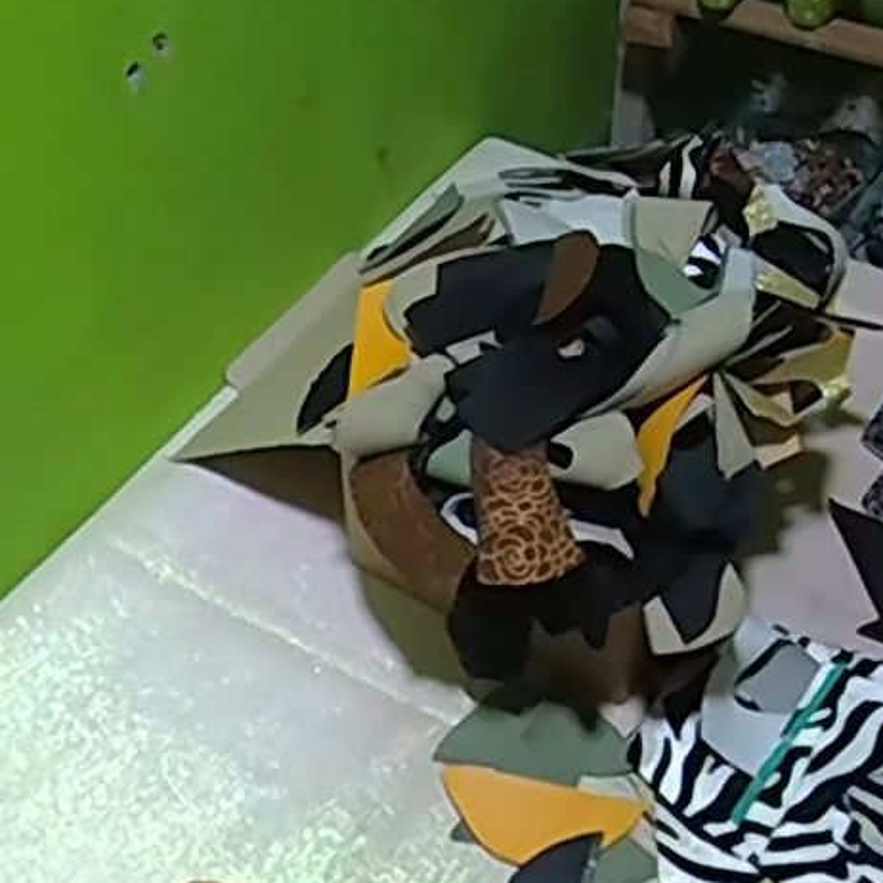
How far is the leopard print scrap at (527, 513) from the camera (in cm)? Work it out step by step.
Endpoints: (528, 448), (528, 586)
Actual size: about 6.9 cm
Size in pixels = 586 - 448 = 138 px
Focal length: about 1170 px
Distance from the camera = focal length * actual size / size in pixels = 1170 * 6.9 / 138 = 58.5 cm
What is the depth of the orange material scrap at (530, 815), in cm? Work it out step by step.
Endpoints: (441, 776), (643, 818)
Actual size: about 11.0 cm
Size in pixels = sqrt((643 - 441)^2 + (818 - 776)^2) = 206 px
Distance from the camera = focal length * actual size / size in pixels = 1170 * 11.0 / 206 = 62.5 cm
